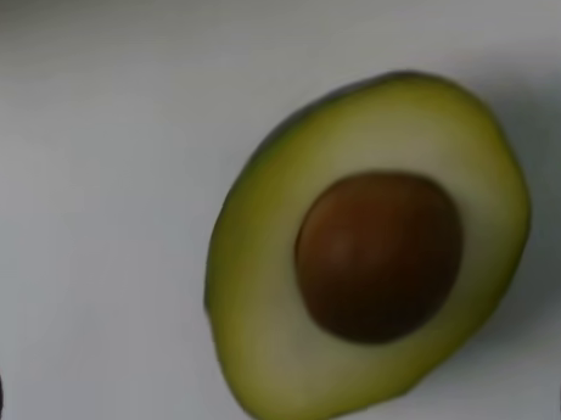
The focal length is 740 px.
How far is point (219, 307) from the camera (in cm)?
17.6
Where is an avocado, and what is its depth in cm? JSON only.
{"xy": [370, 231], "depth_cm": 15.7}
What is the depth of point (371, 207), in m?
0.158
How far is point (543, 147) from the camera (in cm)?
20.1
